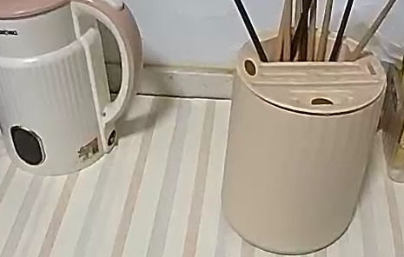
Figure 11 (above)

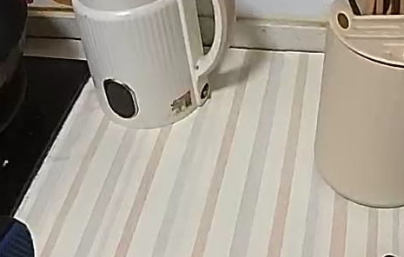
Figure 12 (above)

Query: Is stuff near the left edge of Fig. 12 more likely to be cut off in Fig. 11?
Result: Yes.
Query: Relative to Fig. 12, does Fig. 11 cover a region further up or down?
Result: Up.
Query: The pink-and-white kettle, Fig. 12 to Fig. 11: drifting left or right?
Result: Left.
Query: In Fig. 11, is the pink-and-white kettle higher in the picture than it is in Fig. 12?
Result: No.
